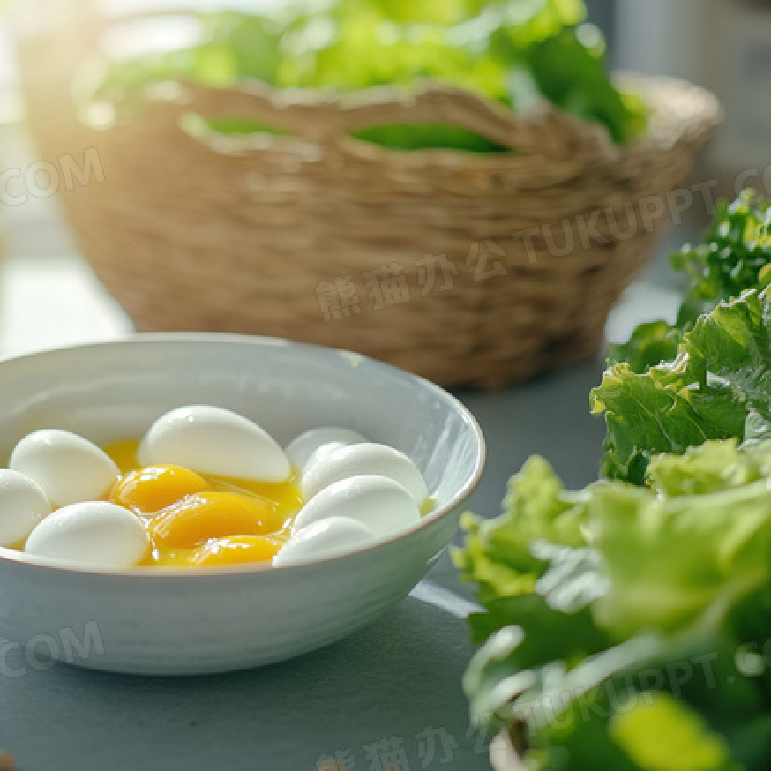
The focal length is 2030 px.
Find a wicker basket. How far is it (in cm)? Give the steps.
Pixel: (373, 217)
Edge pixels: (60, 196), (658, 233)
Size in the image = sqrt((658 - 60)^2 + (233 - 196)^2) = 599 px
True size: about 22.5 cm
Depth = focal length * true size / size in the image = 2030 * 22.5 / 599 = 76.3 cm
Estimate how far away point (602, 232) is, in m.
0.762
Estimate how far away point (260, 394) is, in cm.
68.9
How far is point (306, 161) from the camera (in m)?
0.731
